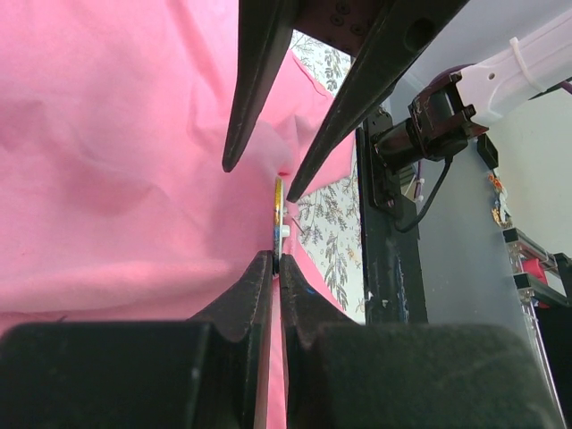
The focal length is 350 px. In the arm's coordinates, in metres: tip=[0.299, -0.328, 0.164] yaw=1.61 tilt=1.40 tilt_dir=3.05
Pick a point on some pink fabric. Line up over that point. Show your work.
Pink fabric: at (126, 223)
Going straight down, the gripper lands at: (159, 312)
Offset right in the image ~ -0.034 m
Offset up in the image ~ 0.058 m
Image right, in the arm's axes = (cos(yaw), sin(yaw)) = (cos(1.61), sin(1.61)) = (-0.039, 0.999)
Image up, in the arm's axes = (-sin(yaw), cos(yaw)) = (-0.999, -0.039)
Move = offset right * image right + offset up * image up = -0.034 * (-0.039, 0.999) + 0.058 * (-0.999, -0.039) = (-0.057, -0.036) m
Target = tip + move = (0.299, -0.328) + (-0.057, -0.036) = (0.242, -0.364) m
Distance to move = sqrt((-0.057)**2 + (-0.036)**2) = 0.067 m
Lined up before the move (within 0.02 m)? 0.067 >= 0.02, so no
